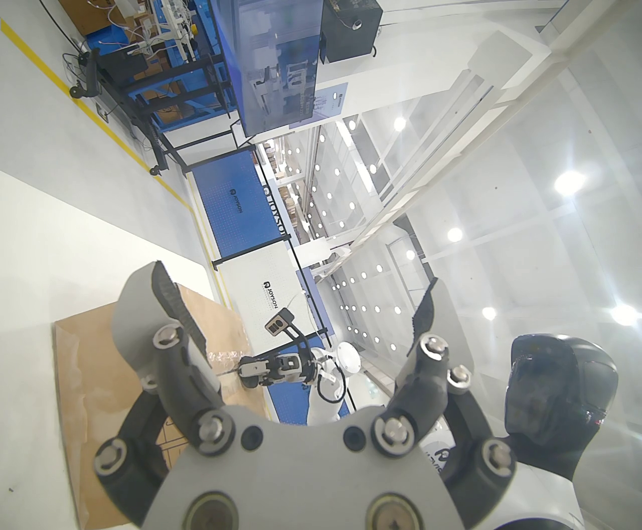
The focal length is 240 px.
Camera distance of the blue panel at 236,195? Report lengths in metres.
3.40 m
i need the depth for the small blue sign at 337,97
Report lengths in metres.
3.05 m
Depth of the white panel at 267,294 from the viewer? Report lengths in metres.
3.17 m
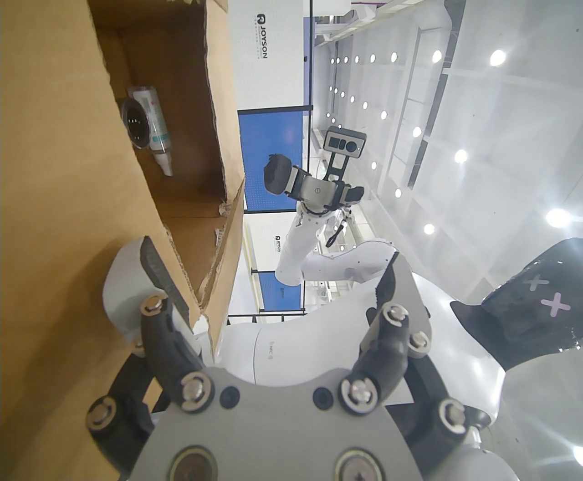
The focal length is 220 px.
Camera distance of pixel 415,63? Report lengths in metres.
4.31 m
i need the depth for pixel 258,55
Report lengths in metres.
2.27 m
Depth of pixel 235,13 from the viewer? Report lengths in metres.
2.04 m
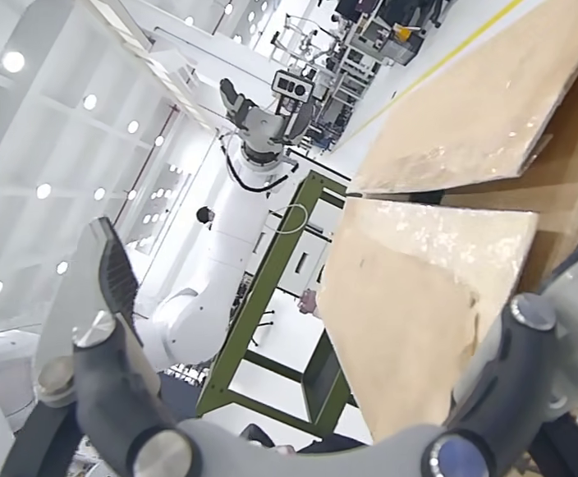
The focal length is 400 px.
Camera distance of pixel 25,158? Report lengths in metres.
5.21 m
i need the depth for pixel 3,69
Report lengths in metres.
4.51 m
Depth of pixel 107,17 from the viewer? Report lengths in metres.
5.07 m
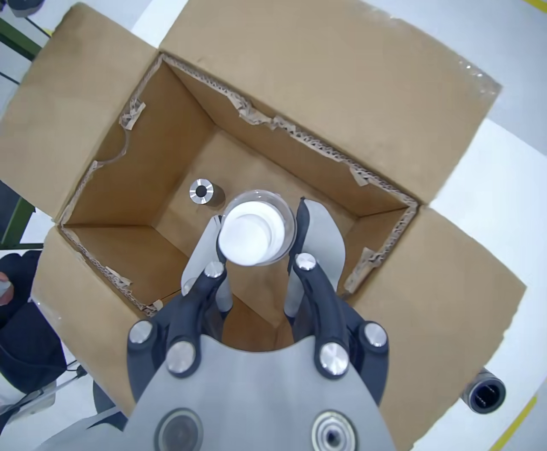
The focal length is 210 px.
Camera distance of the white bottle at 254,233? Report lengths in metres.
0.09 m
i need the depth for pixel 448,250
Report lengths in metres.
0.15 m
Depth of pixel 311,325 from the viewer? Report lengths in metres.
0.07 m
